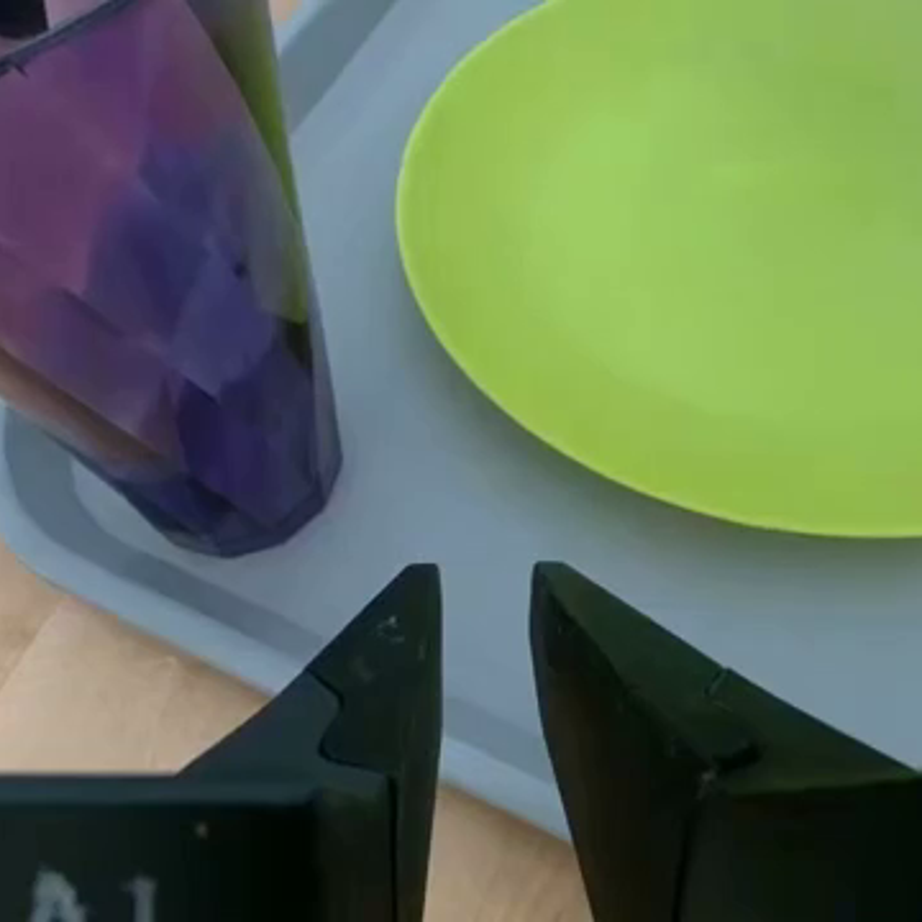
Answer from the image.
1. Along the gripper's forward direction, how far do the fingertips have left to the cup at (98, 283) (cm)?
about 3.7 cm
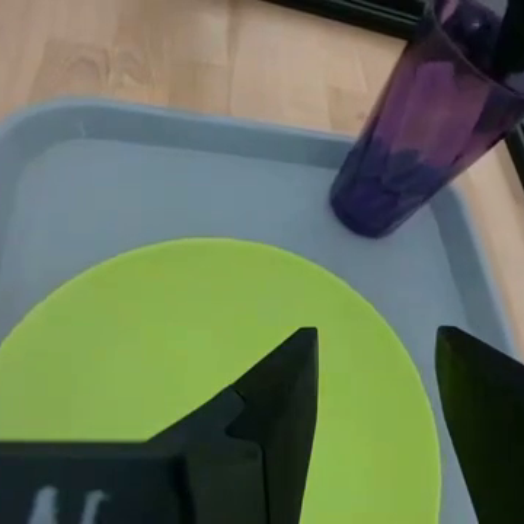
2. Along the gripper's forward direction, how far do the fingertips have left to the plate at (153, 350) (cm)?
about 13.7 cm
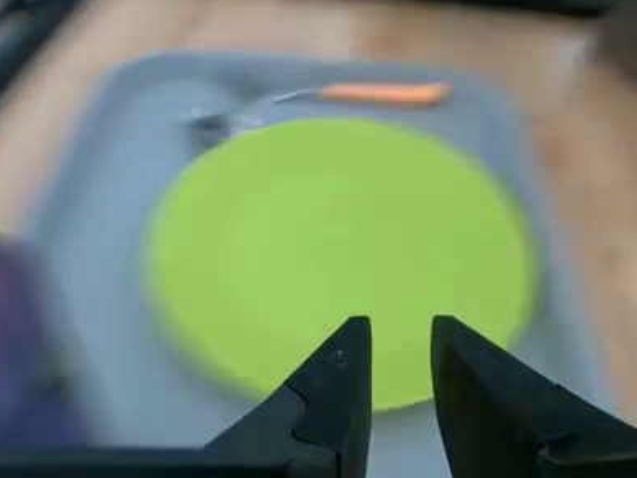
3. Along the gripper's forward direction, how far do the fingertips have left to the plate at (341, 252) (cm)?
about 23.6 cm
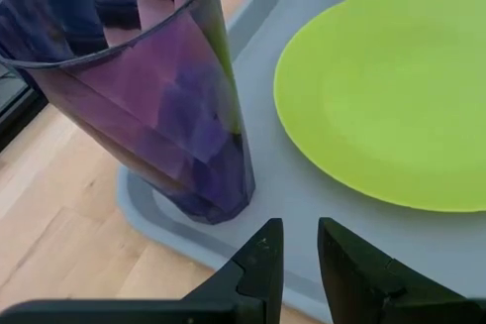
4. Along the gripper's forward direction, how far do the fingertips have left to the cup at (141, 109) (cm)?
about 2.9 cm
